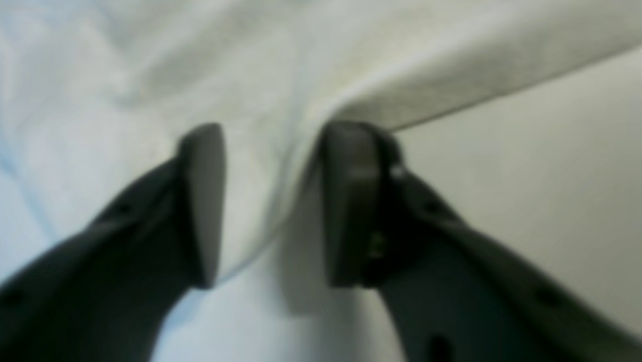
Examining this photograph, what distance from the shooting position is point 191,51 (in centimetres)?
12.4

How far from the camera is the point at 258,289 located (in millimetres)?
119

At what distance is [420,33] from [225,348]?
0.11 metres

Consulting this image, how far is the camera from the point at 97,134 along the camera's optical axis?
5.24 inches

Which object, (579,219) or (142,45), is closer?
(579,219)

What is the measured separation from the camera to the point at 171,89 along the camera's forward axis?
12.8cm

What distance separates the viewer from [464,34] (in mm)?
105

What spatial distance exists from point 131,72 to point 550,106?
129 millimetres

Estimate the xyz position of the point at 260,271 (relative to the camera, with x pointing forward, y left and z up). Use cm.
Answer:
(11.9, 1.9, -2.8)

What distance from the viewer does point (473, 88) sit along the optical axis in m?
0.10

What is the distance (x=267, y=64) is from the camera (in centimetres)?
12.0

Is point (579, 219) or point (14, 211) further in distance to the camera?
point (14, 211)

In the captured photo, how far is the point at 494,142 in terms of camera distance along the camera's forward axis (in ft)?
0.34

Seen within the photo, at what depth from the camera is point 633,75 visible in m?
0.10

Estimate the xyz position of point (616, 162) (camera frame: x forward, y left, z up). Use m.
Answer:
(0.098, -0.070, 0.005)

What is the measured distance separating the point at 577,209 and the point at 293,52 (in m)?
0.09

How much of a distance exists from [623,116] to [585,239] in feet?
0.10

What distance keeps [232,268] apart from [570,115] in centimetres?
10.1

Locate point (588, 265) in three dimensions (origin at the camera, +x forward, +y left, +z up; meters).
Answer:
(0.099, -0.064, -0.020)

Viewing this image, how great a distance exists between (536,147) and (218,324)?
0.10m
